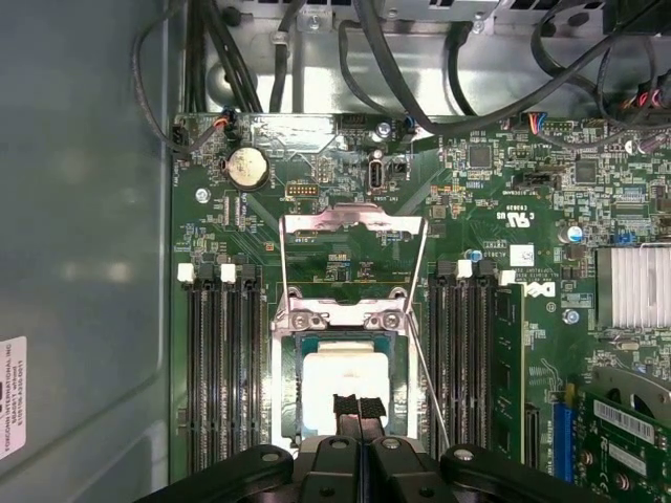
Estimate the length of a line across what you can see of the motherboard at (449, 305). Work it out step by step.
Physical size ~ 25.7 cm
Opposite edges: (171, 299), (663, 311)
Size in pixels = sqrt((663 - 171)**2 + (311 - 299)**2) = 492 px
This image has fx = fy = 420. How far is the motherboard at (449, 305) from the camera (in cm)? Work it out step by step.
Distance = focal length * physical size / size in pixels = 420 * 25.7 / 492 = 21.9 cm
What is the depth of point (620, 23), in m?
0.175
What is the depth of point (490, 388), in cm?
21.8
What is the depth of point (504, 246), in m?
0.224
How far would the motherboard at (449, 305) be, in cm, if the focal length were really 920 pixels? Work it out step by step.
Distance = focal length * physical size / size in pixels = 920 * 25.7 / 492 = 48.1 cm
